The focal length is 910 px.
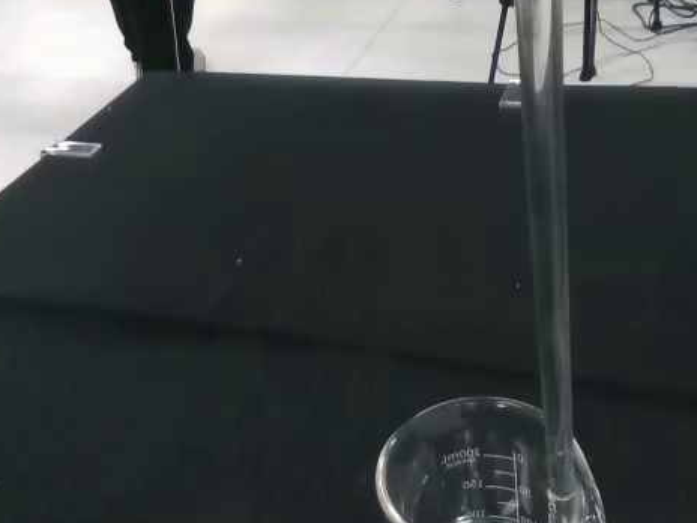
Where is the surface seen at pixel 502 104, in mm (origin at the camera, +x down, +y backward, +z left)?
(-123, -717, -120)

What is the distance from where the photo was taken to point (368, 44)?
2709 mm

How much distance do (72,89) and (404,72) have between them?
3.186 feet

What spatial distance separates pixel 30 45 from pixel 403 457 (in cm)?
304.3

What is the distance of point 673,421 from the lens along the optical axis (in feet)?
1.390

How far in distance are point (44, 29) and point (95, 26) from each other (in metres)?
0.180

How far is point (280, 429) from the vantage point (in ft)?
1.489

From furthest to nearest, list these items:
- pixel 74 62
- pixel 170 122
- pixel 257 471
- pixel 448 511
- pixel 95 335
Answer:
pixel 74 62 → pixel 170 122 → pixel 95 335 → pixel 257 471 → pixel 448 511

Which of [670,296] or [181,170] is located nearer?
[670,296]

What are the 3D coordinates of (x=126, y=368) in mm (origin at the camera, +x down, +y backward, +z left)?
(59, -510, 121)

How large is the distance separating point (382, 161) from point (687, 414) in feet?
1.023

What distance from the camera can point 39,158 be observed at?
29.07 inches

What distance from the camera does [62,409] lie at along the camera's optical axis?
19.22 inches

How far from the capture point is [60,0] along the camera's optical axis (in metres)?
3.408

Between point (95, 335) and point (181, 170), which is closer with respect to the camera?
point (95, 335)

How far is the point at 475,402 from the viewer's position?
310mm

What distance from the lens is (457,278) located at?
1.769ft

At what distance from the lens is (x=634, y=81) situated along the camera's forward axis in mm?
2289

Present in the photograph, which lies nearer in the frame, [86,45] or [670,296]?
[670,296]

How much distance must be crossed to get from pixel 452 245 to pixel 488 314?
0.243 ft

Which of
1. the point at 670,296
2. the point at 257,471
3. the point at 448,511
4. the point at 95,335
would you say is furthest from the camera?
the point at 95,335

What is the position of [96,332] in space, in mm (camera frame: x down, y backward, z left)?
(42, -540, 145)

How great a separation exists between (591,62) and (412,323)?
1992 mm
